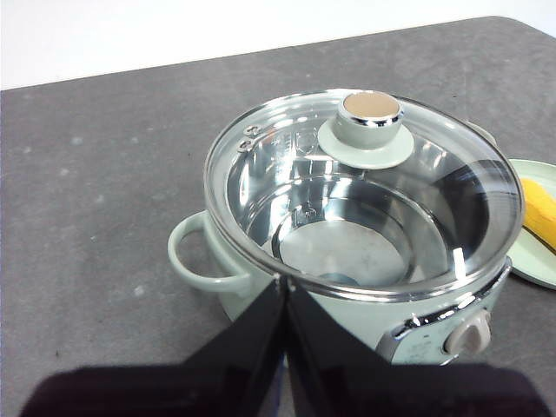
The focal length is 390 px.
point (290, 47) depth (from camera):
82.2 cm
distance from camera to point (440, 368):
5.6 cm
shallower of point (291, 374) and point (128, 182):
point (291, 374)
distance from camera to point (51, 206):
47.8 cm
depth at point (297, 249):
40.6 cm
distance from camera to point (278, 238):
39.7 cm
